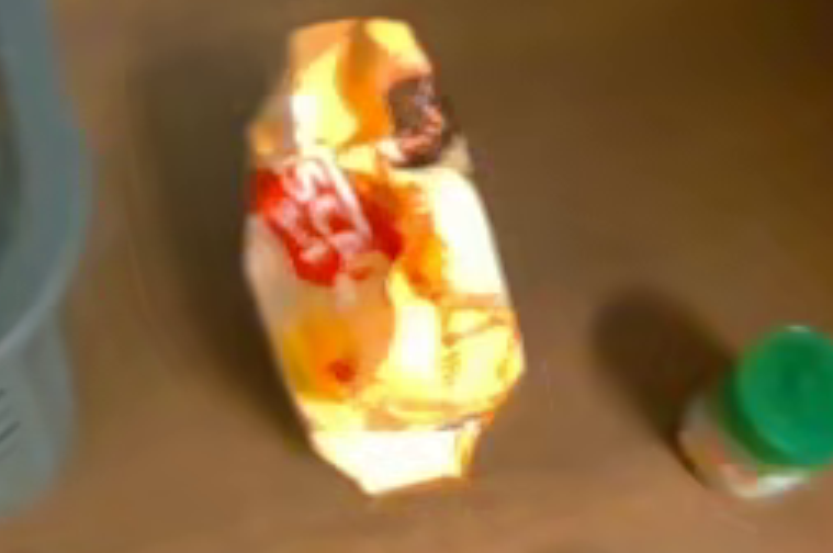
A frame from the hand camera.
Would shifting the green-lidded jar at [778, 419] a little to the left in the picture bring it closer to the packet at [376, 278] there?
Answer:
yes
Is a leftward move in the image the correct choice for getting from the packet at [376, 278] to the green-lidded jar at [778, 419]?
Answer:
no
